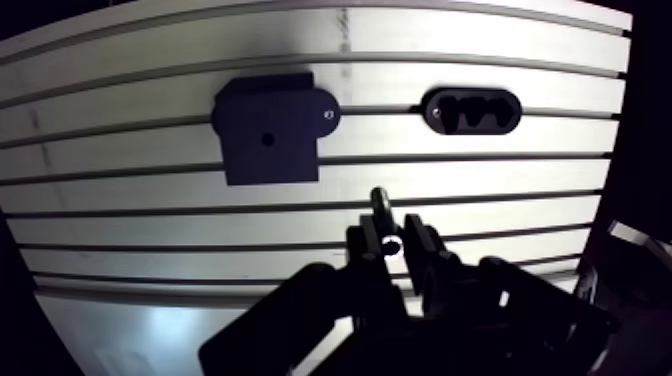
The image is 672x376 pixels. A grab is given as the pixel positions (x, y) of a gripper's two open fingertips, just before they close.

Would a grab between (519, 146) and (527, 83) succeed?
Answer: No

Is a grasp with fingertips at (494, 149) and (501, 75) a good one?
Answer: Yes

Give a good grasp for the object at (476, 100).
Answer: [[469, 80], [475, 146]]

